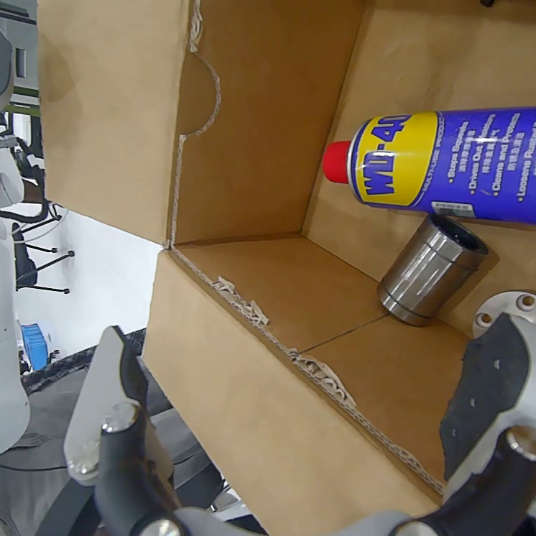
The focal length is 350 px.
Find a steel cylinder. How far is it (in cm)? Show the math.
Location: (430, 271)
Edges: (397, 319), (464, 227)
Size in the image = √((464 − 397)² + (319 − 227)²) = 114 px
Real size ≈ 8.3 cm
Distance = focal length × real size ÷ size in the image = 350 × 8.3 ÷ 114 = 25.5 cm
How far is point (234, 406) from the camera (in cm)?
23.2
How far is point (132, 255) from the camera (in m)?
2.11
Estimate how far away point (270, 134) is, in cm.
27.9
